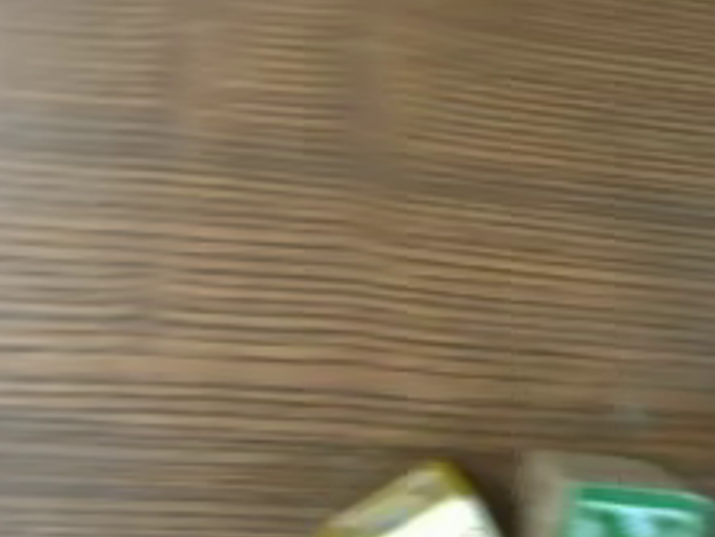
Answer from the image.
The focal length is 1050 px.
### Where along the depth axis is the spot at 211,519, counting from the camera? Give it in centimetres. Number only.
22.0

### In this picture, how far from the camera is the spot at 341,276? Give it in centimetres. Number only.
21.9

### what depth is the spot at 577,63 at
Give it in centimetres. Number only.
22.1

